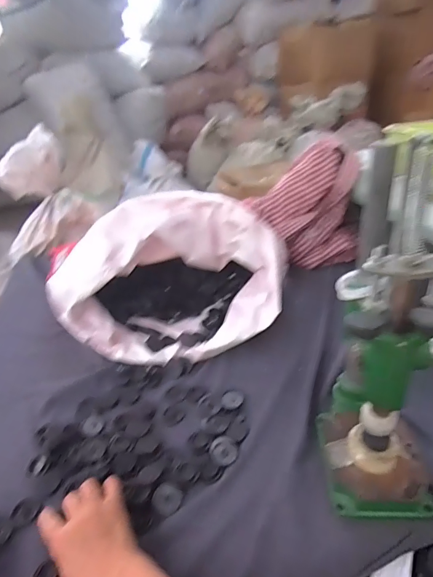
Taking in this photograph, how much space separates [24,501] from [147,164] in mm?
2383

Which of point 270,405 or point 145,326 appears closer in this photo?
point 270,405

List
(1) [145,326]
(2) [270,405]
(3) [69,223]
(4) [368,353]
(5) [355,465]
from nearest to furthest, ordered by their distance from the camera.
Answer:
(4) [368,353] → (5) [355,465] → (2) [270,405] → (1) [145,326] → (3) [69,223]

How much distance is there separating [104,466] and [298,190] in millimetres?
695

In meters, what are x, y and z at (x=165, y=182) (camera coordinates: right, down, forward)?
(-0.340, -0.702, 2.546)

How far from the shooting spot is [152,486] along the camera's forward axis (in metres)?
0.491

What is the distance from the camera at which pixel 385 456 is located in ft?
1.513

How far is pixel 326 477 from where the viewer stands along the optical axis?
488 millimetres

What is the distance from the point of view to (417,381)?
1.871 feet

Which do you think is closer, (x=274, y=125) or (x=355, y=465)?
(x=355, y=465)

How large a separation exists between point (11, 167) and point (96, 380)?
739 millimetres

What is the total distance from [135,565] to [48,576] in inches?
4.39

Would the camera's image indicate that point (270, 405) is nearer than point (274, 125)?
Yes

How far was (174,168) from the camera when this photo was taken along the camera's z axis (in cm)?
256.4

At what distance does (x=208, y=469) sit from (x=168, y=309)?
1.285ft

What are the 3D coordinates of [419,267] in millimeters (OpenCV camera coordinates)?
(184, -19, 348)

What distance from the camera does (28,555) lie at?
17.62 inches

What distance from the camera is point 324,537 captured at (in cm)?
43.5

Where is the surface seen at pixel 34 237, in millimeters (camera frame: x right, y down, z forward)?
(-541, -153, 1145)

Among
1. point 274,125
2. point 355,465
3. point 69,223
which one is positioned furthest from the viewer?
point 274,125

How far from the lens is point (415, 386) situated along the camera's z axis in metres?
0.567

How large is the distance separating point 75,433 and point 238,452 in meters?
0.243

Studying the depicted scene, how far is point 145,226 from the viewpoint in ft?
2.213
